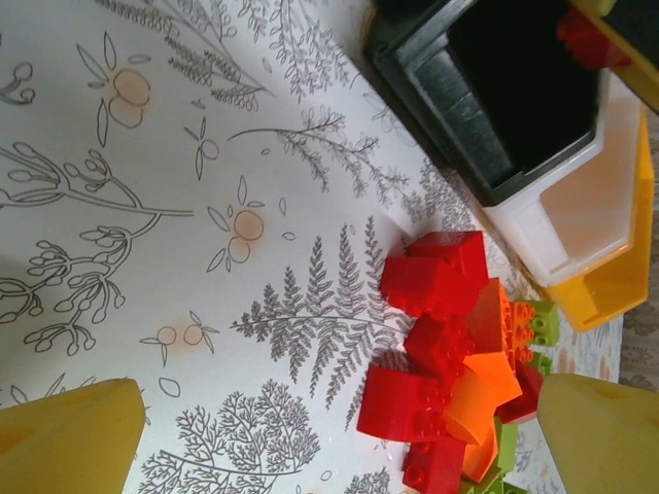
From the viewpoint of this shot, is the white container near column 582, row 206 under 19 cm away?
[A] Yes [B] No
[B] No
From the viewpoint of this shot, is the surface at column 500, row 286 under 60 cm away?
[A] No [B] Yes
[B] Yes
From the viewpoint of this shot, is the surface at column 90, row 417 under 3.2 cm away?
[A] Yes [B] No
[B] No
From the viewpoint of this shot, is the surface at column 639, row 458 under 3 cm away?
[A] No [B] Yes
[A] No
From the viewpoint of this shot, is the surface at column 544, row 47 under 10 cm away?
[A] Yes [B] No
[B] No
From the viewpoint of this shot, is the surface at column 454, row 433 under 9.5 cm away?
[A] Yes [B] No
[B] No
